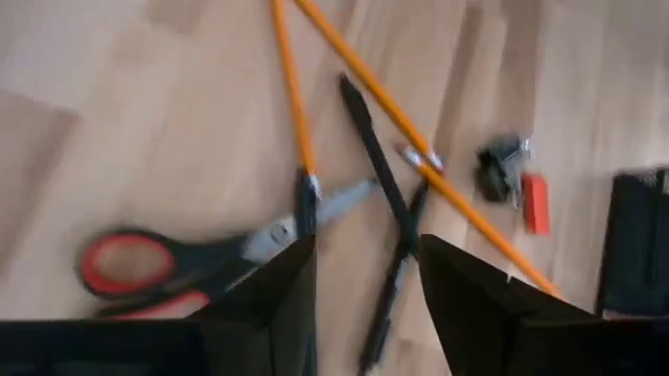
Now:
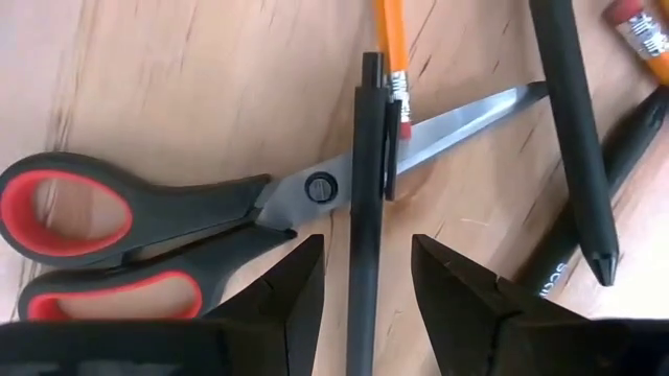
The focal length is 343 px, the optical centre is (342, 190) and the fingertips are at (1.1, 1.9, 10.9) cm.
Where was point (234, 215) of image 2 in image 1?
[229, 257]
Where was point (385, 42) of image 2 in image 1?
[304, 162]
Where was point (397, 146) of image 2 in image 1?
[316, 209]
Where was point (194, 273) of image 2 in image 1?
[202, 296]
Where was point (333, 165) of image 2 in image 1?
[284, 220]
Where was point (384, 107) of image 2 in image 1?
[308, 191]
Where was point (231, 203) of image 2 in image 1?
[228, 248]
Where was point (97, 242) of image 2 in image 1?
[140, 282]
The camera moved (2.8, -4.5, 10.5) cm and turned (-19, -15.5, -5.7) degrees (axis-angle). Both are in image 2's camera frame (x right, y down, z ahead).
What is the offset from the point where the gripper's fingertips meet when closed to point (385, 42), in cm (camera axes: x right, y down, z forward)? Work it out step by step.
In image 1: (304, 162)
Lens distortion: small, but the shift is too small to rely on once the turn is undone
Depth by eye ≈ 10.4 cm
Right of the camera = (x - centre x) * depth / focal length = (385 - 342) * 10.4 / 343 = 1.3 cm
Down from the camera = (y - centre y) * depth / focal length = (42 - 190) * 10.4 / 343 = -4.5 cm
Offset = (right, down, depth) - fingertips = (1.3, -4.5, 10.4) - (1.1, 1.9, 10.9) = (0.2, -6.4, -0.5) cm
Between the fingers? no
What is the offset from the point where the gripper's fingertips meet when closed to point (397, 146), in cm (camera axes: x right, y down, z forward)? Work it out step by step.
In image 1: (316, 209)
Lens distortion: small
Corrected for the turn = (316, 209) rotated by (19, 15.5, 5.7) degrees = (415, 94)
Parallax in y = 94 - 146 = -52 px
Pixels from centre = 94 - 190 = -96 px
Depth = (focal length * move down - pixels from centre * move ahead) / parallax = (343 * (-4.5) - (-96) * 10.5) / (-52) = (-1543.5 - (-1008)) / (-52) = -535.5 / (-52) = 10.3 cm
Right of the camera = (x - centre x) * depth / focal length = (397 - 342) * 10.3 / 343 = 1.7 cm
Down from the camera = (y - centre y) * depth / focal length = (146 - 190) * 10.3 / 343 = -1.3 cm
Offset = (right, down, depth) - fingertips = (1.7, -1.3, 10.3) - (1.1, 1.9, 10.9) = (0.6, -3.2, -0.6) cm
Between the fingers? no
